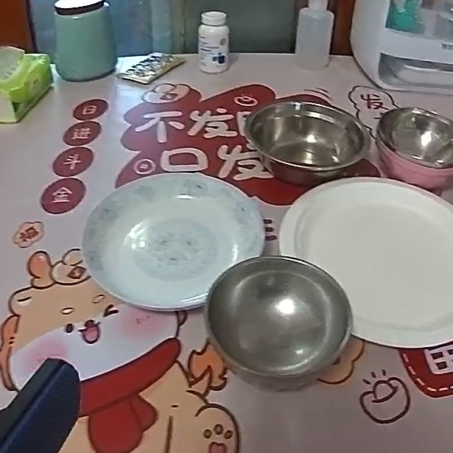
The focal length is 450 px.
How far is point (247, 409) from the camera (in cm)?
33.8
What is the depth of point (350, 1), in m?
0.77
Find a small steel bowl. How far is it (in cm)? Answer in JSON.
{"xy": [309, 143], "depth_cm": 57.9}
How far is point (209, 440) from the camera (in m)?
0.32
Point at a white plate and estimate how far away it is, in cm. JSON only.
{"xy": [415, 269], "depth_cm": 44.6}
